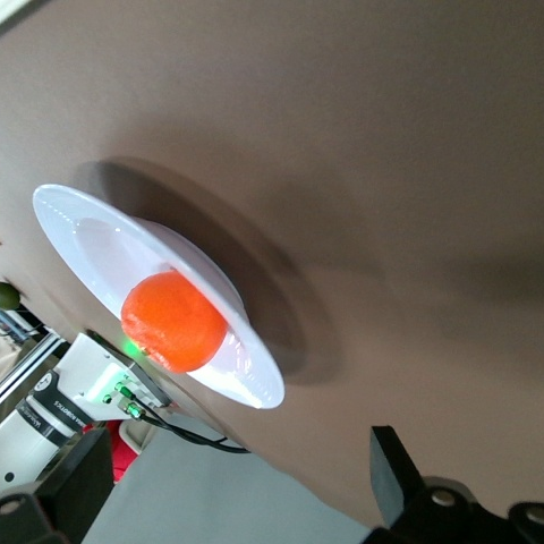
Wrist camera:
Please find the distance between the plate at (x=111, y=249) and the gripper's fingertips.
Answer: 21.3cm.
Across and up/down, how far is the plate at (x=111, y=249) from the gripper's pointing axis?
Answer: Left by 10.8cm / up by 5.8cm.
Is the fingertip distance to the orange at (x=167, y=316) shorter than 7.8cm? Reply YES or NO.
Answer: NO.
